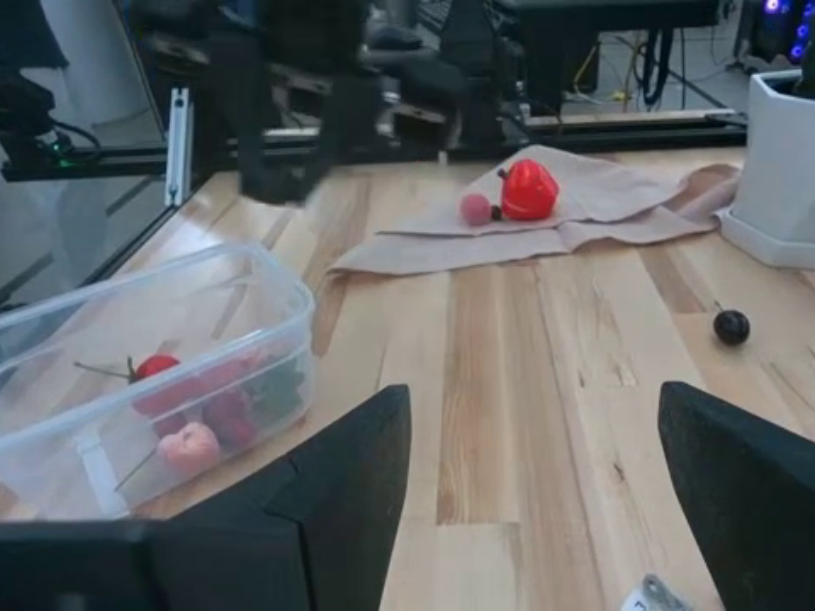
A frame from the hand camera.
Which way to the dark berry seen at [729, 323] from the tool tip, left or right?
Measured against the claw, the dark berry seen at [729, 323] lies right.
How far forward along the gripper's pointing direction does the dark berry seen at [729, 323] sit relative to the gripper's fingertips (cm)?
Looking down the gripper's axis, the fingertips are behind the dark berry seen at [729, 323] by 27.3 cm.
